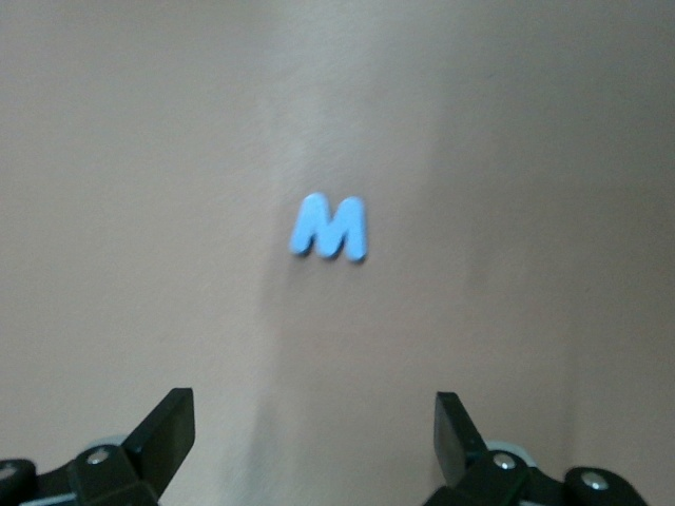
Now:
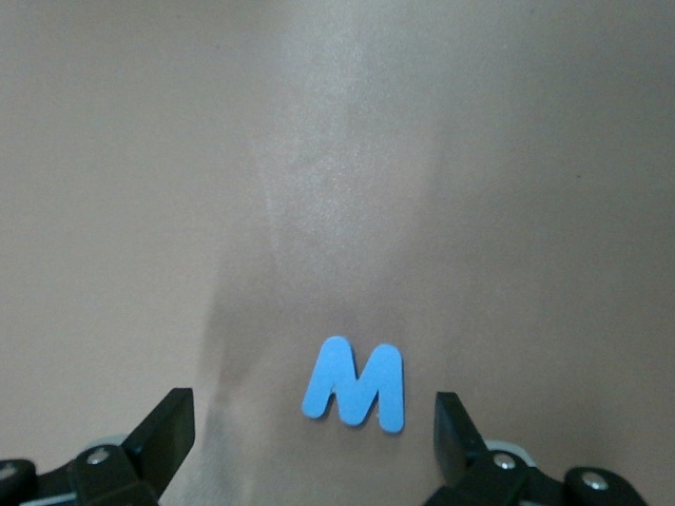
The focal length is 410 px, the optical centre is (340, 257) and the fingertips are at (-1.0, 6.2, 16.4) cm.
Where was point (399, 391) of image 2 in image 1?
[362, 229]
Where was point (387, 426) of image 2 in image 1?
[353, 255]
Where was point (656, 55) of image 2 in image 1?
out of view
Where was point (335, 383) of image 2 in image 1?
[314, 226]
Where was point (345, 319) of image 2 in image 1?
[321, 181]
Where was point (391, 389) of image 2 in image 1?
[356, 228]
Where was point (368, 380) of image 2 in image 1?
[339, 223]
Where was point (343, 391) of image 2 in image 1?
[320, 232]
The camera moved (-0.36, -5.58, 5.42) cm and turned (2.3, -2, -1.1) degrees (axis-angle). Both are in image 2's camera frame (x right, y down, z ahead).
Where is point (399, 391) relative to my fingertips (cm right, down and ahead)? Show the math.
Same point in image 1: (362, 229)
Lens distortion: small
With the camera's turn undone = (362, 229) rotated by (-2.3, 2, 1.1) degrees = (377, 246)
Parallax in y = 246 - 391 = -145 px
Pixels from centre = 246 - 257 = -11 px
Depth = (focal length * move down - pixels from centre * move ahead) / parallax = (410 * (-5.58) - (-11) * 5.42) / (-145) = (-2287.8 - (-59.62)) / (-145) = -2228.18 / (-145) = 15.4 cm
Right of the camera = (x - centre x) * depth / focal length = (399 - 340) * 15.4 / 410 = 2.2 cm
Down from the camera = (y - centre y) * depth / focal length = (391 - 257) * 15.4 / 410 = 5.0 cm
Offset = (right, down, depth) - fingertips = (2.2, 5.0, 15.4) - (-1.0, 6.2, 16.4) = (3.2, -1.2, -1.0) cm
Is that point where the fingertips would close? maybe
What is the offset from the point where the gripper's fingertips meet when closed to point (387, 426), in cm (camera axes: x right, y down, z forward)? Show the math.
Same point in image 1: (353, 255)
Lens distortion: small
With the camera's turn undone = (353, 255) rotated by (-2.3, 2, 1.1) degrees = (367, 272)
Parallax in y = 272 - 426 = -154 px
Pixels from centre = 272 - 257 = 15 px
Depth = (focal length * move down - pixels from centre * move ahead) / parallax = (410 * (-5.58) - 15 * 5.42) / (-154) = (-2287.8 - 81.3) / (-154) = -2369.1 / (-154) = 15.4 cm
Right of the camera = (x - centre x) * depth / focal length = (387 - 340) * 15.4 / 410 = 1.8 cm
Down from the camera = (y - centre y) * depth / focal length = (426 - 257) * 15.4 / 410 = 6.3 cm
Offset = (right, down, depth) - fingertips = (1.8, 6.3, 15.4) - (-1.0, 6.2, 16.4) = (2.8, 0.1, -1.0) cm
Is that point where the fingertips would close? maybe
